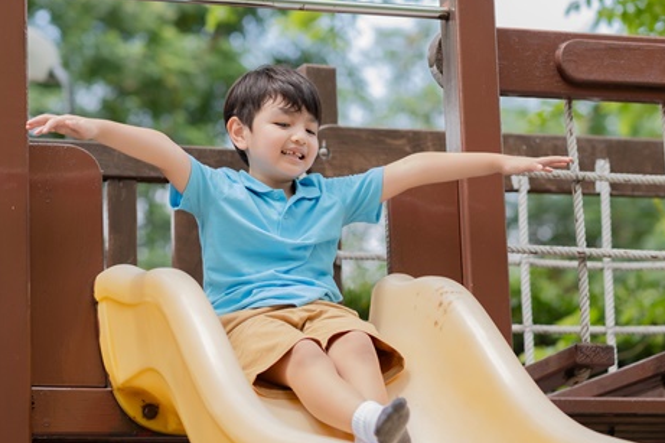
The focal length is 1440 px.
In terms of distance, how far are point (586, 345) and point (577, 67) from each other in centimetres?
77

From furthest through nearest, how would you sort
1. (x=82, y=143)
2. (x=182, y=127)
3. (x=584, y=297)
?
(x=182, y=127) > (x=82, y=143) > (x=584, y=297)

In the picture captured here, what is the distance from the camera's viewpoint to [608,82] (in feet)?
13.2

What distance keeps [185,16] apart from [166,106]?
69.1 inches

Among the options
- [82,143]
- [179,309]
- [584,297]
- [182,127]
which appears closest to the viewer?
[179,309]

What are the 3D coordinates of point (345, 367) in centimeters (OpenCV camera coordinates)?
(3, 33, 328)

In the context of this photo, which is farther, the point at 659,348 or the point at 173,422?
the point at 659,348

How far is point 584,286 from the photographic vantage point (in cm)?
404

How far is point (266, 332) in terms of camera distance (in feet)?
10.9

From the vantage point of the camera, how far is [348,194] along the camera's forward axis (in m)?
3.70

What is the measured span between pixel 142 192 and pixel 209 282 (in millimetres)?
15851

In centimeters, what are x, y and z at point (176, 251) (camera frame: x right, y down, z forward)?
(-53, 10, 488)

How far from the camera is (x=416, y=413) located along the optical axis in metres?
3.40

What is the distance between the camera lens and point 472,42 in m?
3.85

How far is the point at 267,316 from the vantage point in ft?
11.2

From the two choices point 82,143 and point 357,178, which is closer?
point 357,178

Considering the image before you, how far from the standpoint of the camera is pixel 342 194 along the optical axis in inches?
146

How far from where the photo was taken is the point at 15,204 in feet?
11.2

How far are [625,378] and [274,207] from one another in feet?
4.00

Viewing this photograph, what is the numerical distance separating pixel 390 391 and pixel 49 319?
0.84 metres

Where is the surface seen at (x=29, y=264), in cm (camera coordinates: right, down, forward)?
(-72, 10, 344)

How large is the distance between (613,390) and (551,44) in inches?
41.9

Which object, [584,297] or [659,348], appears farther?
[659,348]
